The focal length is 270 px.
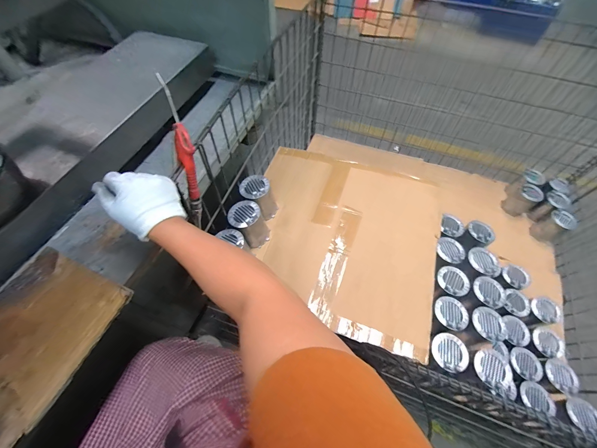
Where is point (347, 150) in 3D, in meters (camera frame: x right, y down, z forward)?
(0.243, -0.367, 1.339)

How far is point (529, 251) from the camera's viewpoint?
110.0 centimetres

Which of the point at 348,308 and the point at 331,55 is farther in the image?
the point at 331,55

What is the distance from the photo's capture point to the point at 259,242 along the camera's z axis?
0.771 meters

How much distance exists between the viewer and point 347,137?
4.440 ft

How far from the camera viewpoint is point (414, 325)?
67.1 centimetres

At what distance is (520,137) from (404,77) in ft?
1.708

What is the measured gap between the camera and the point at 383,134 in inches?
50.09

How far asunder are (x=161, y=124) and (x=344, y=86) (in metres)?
0.810

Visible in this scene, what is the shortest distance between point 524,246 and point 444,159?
0.496 metres

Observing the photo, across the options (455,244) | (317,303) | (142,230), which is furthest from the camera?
(455,244)

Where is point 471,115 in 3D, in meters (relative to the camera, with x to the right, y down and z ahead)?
(0.693, -0.436, 1.078)

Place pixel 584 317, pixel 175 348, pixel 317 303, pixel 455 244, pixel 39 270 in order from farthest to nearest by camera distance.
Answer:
pixel 584 317
pixel 455 244
pixel 317 303
pixel 175 348
pixel 39 270

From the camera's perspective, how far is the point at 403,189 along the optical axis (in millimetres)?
891

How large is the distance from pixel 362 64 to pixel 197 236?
1025 millimetres

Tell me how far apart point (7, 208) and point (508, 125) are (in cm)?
149.3

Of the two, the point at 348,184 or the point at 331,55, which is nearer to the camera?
the point at 348,184

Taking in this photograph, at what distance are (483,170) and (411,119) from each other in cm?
40.4

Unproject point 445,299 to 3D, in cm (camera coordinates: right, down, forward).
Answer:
(40.7, 20.9, 74.4)

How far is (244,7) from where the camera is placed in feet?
3.286

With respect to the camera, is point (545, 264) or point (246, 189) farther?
point (545, 264)

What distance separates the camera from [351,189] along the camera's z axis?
2.900ft

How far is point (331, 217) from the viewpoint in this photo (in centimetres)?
81.8
